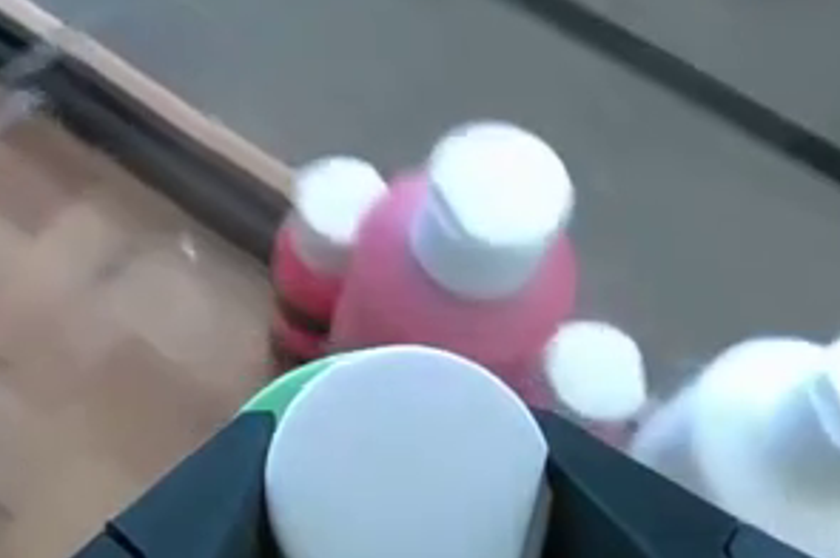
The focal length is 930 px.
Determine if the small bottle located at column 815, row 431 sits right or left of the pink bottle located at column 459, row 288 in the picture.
right
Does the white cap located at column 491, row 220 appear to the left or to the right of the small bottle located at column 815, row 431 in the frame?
left
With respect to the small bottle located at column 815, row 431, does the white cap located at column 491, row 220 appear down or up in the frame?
up
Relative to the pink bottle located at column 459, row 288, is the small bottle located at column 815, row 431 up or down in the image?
down
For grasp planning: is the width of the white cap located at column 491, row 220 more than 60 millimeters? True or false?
false
